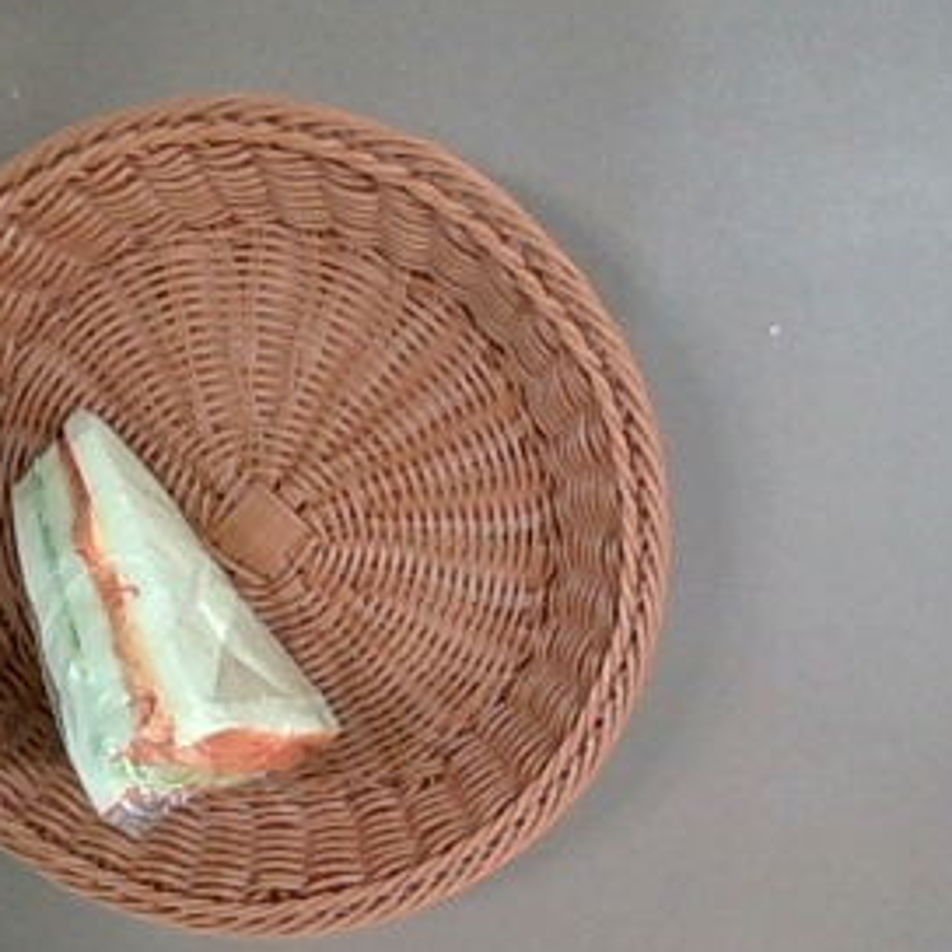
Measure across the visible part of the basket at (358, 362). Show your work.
Actual size ≈ 28.8 cm
Opposite edges: (248, 99), (248, 932)
Size in the image = 932 − 99 = 833 px
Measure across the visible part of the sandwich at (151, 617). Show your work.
Actual size ≈ 7.3 cm
Opposite edges: (53, 693), (219, 565)
Size in the image = √((219 − 53)² + (693 − 565)²) = 210 px
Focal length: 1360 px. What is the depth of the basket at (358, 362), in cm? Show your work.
Depth = focal length × actual size ÷ size in the image = 1360 × 28.8 ÷ 833 = 47.0 cm
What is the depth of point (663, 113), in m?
0.47
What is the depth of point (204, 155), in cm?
44.2
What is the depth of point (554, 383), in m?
0.47
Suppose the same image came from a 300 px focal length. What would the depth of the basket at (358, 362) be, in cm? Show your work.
Depth = focal length × actual size ÷ size in the image = 300 × 28.8 ÷ 833 = 10.4 cm
